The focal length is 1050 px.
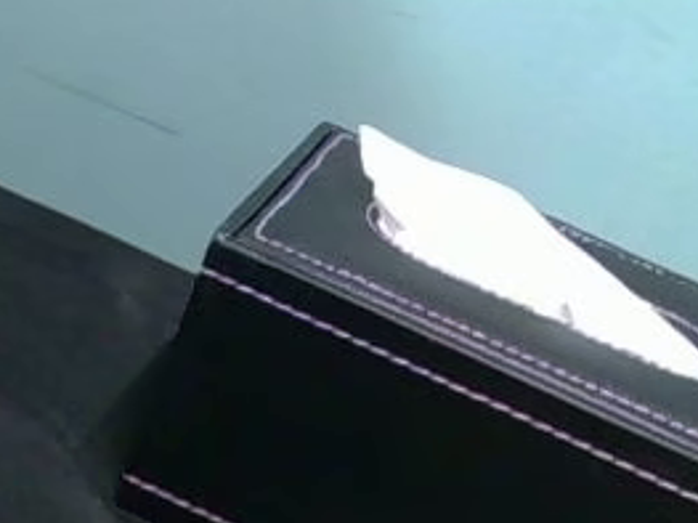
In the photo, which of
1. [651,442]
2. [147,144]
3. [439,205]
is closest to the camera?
[651,442]

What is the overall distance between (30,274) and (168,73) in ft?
1.041

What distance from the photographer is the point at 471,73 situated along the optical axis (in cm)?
64.5

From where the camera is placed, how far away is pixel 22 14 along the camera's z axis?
2.255 ft

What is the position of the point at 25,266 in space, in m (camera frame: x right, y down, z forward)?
(-0.127, 0.002, 0.396)

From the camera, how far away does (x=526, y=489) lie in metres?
0.273

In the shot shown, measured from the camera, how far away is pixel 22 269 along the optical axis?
1.290ft

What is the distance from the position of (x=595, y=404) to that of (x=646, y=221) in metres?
0.411

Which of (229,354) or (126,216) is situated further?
(126,216)

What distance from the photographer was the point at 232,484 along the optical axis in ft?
0.957

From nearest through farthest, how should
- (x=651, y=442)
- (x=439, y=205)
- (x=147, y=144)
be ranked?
1. (x=651, y=442)
2. (x=439, y=205)
3. (x=147, y=144)

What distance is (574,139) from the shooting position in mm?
647

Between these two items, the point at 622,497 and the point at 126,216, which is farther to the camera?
the point at 126,216

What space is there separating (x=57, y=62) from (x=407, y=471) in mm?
506

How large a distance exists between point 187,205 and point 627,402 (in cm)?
48.0

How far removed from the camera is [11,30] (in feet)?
2.271

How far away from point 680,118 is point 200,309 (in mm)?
433

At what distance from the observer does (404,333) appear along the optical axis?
0.866 feet

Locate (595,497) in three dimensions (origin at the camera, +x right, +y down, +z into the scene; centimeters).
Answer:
(6.0, 5.9, 26.9)

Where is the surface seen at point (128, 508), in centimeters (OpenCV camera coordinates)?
(-6.5, 7.3, 30.1)

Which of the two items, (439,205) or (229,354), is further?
(439,205)

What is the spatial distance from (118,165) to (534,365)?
495 mm

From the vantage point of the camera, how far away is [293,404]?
27.8 centimetres
